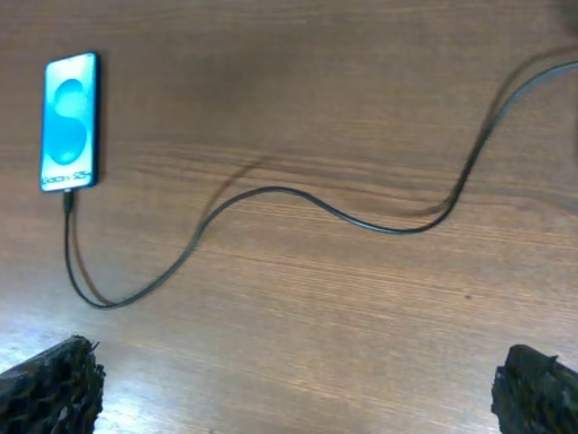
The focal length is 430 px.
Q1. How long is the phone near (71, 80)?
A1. approx. 0.16 m

